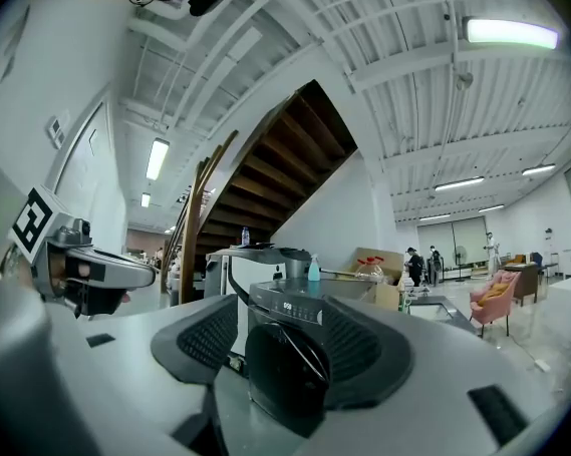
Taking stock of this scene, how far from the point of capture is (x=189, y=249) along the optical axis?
172.3cm

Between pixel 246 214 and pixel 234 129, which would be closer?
pixel 234 129

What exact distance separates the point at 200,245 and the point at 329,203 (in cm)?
199.5

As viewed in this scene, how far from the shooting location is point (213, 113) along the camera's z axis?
142.3 centimetres

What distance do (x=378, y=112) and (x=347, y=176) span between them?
37.49 inches

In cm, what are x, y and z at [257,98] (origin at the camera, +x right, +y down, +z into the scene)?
(-24.1, -117.0, 110.5)

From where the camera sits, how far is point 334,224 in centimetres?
210.1

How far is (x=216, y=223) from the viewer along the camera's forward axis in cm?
203.0

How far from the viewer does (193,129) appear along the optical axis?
151.6 centimetres

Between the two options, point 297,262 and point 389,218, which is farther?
point 389,218

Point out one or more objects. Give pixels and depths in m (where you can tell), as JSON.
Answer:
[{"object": "washing machine", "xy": [286, 368]}, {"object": "wooden staircase", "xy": [278, 162], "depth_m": 1.726}]

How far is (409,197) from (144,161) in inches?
257.12

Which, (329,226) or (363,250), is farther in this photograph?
(329,226)

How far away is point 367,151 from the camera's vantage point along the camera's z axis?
1833 millimetres

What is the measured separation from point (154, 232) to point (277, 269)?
5900mm

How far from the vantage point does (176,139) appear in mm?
1689

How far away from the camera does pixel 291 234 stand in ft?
7.952

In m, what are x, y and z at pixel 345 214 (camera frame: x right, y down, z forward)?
(0.840, -0.179, 2.046)
